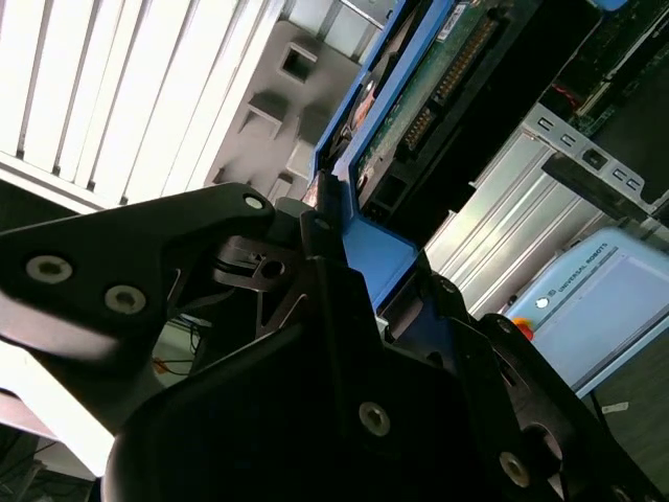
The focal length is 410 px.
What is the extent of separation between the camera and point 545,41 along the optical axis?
0.107 meters

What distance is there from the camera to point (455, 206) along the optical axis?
0.132 m

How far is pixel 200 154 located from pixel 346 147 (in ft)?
1.065

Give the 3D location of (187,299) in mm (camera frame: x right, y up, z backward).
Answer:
(-34, -12, -98)

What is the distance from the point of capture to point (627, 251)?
49.8 cm

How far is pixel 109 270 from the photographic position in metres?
0.071

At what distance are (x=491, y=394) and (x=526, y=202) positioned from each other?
471 mm

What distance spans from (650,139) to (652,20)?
0.319 feet

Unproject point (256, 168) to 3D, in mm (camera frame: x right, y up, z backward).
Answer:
(-87, 90, -469)

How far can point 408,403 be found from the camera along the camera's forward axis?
78 mm

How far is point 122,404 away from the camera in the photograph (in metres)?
0.065

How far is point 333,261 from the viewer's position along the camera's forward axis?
97 millimetres

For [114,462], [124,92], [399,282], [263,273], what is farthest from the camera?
[124,92]

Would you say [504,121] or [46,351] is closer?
[46,351]

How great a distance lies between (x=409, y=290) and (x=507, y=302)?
47.7 centimetres

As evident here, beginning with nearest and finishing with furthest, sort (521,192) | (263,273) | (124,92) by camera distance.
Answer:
(263,273) < (124,92) < (521,192)

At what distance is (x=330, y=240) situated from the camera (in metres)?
0.111

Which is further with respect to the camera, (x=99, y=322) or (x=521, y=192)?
(x=521, y=192)

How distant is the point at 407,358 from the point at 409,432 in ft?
0.070

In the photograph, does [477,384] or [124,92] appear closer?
[477,384]

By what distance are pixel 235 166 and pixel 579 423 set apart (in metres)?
0.430

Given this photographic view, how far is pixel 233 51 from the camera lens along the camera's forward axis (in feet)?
1.359

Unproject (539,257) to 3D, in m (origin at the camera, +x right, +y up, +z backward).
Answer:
(0.273, -0.012, -0.544)
